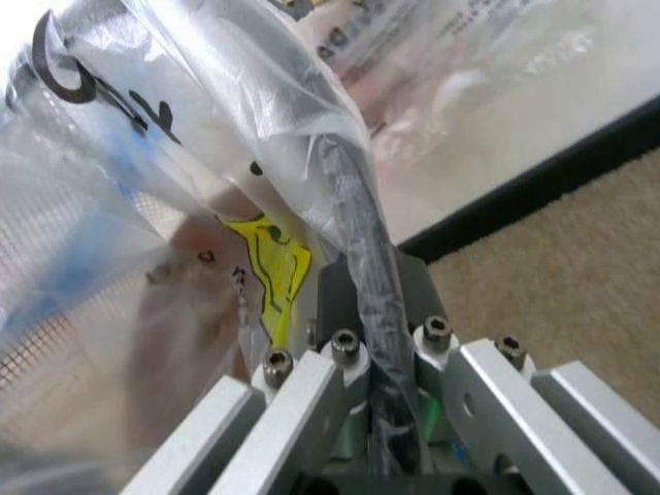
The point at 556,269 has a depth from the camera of 39.6 cm.
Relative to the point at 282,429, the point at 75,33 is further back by 6.1 cm.
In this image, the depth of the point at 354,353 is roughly 9.2 cm.
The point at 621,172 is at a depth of 38.4 cm.
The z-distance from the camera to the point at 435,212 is 48.1 cm.
